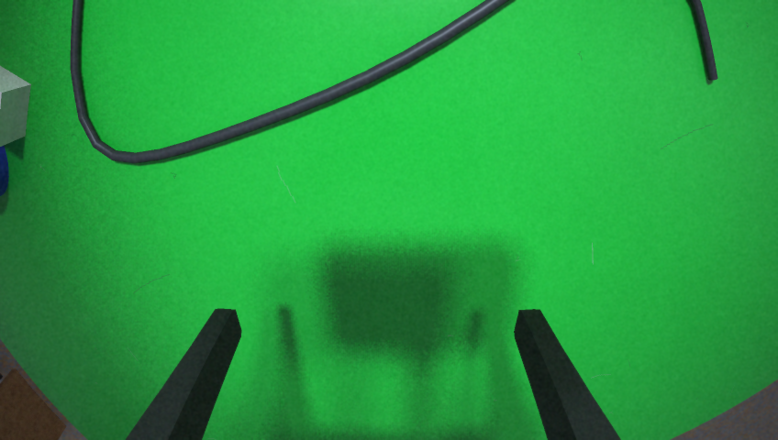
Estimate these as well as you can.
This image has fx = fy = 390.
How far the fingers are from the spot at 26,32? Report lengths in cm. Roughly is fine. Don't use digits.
twenty-two centimetres
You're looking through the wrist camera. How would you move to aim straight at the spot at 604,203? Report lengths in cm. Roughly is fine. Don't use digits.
ten centimetres to the right; two centimetres up
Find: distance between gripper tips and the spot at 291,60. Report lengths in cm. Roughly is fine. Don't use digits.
ten centimetres
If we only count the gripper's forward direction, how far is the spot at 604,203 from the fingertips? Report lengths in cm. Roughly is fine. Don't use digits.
five centimetres
